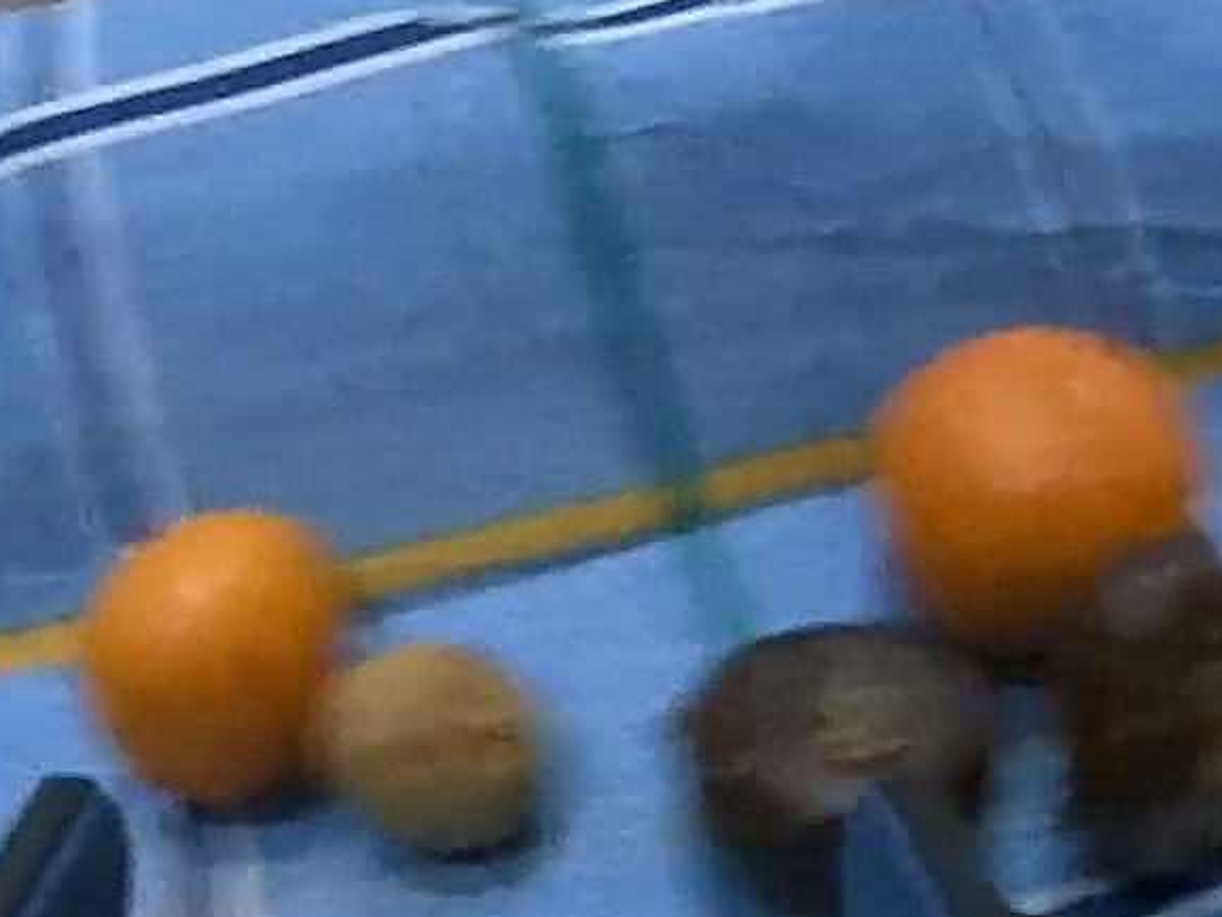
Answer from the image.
**Question:** Swinging the camera left or right would put the smaller orange fruit at column 214, row 651 closer to the centre of view. Which is it?
**Answer:** left

**Question:** An arrow drawn on the photo from the small brown round fruit at column 426, row 746 to the smaller orange fruit at column 214, row 651 points which way horizontally, left or right?
**Answer:** left

**Question:** If the wrist camera rolled 180 degrees about its lens axis, on which side of the large orange fruit at column 1030, row 481 would the dark brown wrinkled fruit at column 829, row 729 appear, left or right?
**Answer:** right

**Question:** Would a leftward swipe starting at the dark brown wrinkled fruit at column 829, row 729, as seen by the camera, head toward the small brown round fruit at column 426, row 746?
**Answer:** yes

